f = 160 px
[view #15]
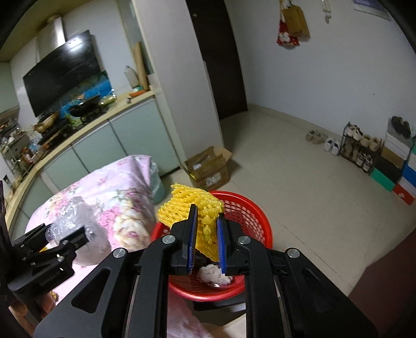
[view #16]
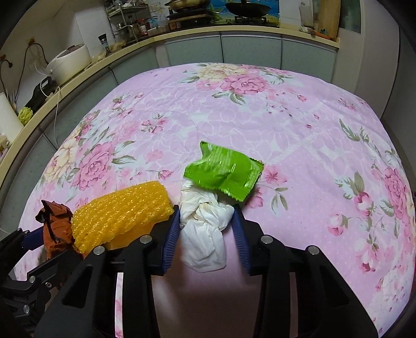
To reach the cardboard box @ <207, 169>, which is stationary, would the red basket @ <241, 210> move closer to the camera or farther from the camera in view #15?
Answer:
Farther
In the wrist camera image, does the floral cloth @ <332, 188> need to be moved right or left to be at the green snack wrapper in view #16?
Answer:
Left
